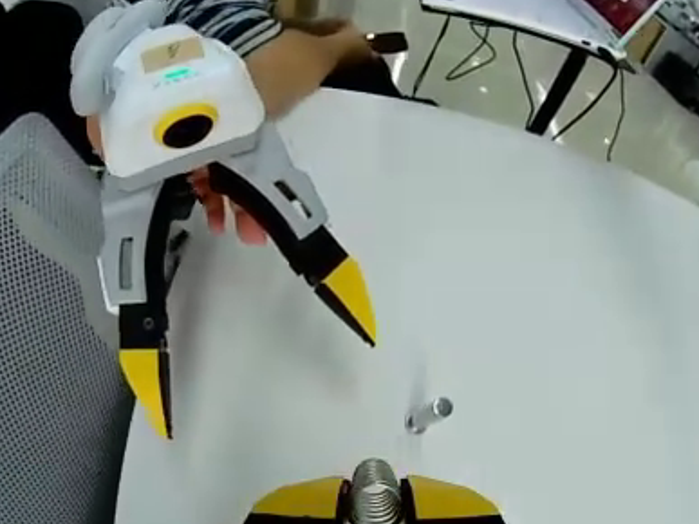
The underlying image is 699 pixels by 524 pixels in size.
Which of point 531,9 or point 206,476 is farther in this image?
point 531,9

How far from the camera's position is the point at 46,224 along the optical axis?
18.9cm

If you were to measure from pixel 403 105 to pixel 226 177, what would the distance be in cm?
30.7

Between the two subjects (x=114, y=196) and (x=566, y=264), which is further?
(x=566, y=264)

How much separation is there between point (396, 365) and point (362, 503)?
0.17 m

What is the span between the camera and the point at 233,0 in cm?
32.5

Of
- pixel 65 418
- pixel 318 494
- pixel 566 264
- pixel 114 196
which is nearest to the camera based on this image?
pixel 318 494

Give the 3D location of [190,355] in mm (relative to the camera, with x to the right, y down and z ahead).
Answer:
(-114, 64, 251)

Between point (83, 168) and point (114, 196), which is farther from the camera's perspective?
point (83, 168)

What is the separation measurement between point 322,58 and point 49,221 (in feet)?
1.19

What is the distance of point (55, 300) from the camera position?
0.654 feet

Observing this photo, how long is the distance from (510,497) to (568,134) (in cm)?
195.8

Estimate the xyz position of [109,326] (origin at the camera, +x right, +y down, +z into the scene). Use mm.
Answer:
(-181, 42, 245)

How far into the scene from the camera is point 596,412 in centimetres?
25.0

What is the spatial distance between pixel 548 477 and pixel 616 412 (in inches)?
3.74

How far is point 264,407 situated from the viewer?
23.6 centimetres

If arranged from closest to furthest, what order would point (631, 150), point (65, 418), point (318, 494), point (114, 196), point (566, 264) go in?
point (318, 494) → point (114, 196) → point (65, 418) → point (566, 264) → point (631, 150)

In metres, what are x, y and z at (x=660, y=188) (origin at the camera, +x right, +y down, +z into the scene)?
(0.467, -0.132, 0.435)

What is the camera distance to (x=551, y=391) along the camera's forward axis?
0.26m

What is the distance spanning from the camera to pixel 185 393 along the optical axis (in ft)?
0.77

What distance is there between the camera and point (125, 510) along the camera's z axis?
184 mm

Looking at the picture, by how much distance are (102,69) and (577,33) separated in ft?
1.52

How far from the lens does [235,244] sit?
30.5cm
